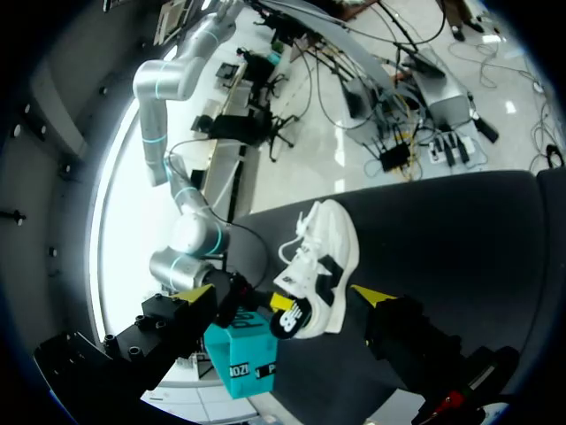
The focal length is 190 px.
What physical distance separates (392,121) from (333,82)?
117.4 cm

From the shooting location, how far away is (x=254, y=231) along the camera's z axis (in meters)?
0.762

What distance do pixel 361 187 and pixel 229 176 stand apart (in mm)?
2697

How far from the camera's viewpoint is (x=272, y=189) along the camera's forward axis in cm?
230.5

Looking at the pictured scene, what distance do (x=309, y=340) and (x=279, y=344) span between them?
0.500 feet

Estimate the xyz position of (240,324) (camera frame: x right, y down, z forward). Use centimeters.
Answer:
(-13.5, 33.9, 51.2)

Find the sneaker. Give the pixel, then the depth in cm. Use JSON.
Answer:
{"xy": [323, 258], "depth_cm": 33.2}

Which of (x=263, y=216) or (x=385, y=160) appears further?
(x=385, y=160)

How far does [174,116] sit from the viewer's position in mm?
2700

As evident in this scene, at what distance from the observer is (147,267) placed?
7.790ft

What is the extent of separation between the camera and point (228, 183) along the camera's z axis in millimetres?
3279

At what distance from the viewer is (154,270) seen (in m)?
0.385

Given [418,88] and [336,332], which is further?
[418,88]

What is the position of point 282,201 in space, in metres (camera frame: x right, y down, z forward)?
(-0.011, -0.176, 2.071)

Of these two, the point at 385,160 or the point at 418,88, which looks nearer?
the point at 418,88

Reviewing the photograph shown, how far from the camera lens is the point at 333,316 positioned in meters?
0.334

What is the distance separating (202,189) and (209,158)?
50.4 centimetres

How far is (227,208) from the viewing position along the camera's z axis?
3.298 meters
